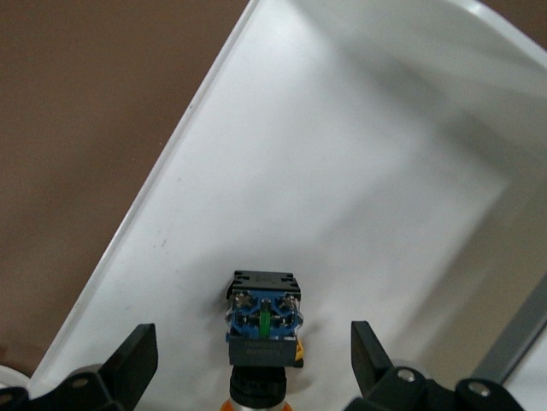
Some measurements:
**Question:** Distance from camera to the surface at (524,183): does it exceed 4 inches?
**Answer:** yes

**Question:** Guess how far the surface at (197,190) is from the lens. Measure in inches. Answer in a sentence.
**Answer:** The distance from the camera to the surface at (197,190) is 7.0 inches.

**Question:** The surface at (487,44) to the surface at (240,383), how far in inches? Answer in a sentence.
**Answer:** Taking depth into account, the surface at (487,44) and the surface at (240,383) are 7.4 inches apart.

**Question:** Is the surface at (261,139) at a shallower depth than the surface at (487,44)?
**Answer:** no

